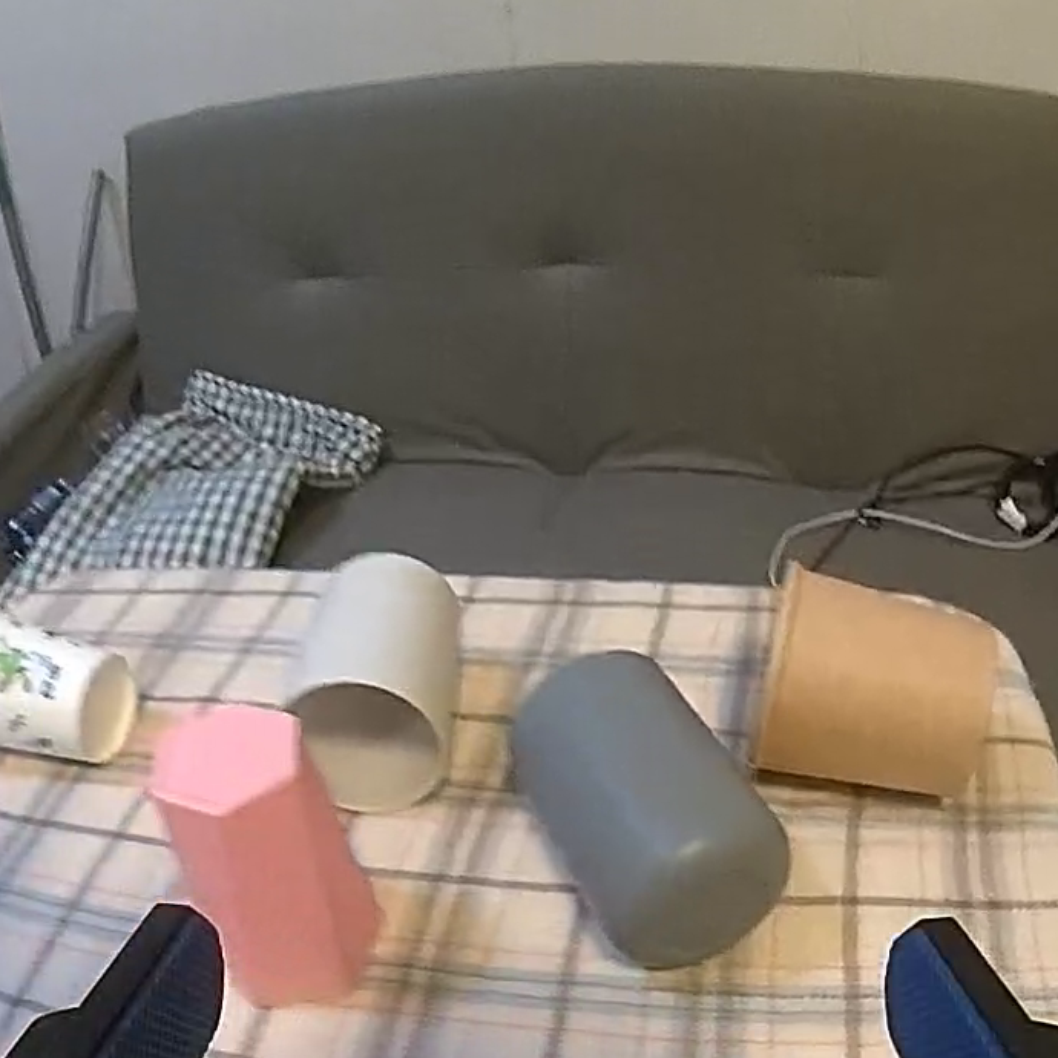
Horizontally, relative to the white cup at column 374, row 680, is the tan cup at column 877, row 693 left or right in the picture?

right

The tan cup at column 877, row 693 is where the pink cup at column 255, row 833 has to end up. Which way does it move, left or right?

right

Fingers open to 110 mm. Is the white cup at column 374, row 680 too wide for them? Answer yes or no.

no

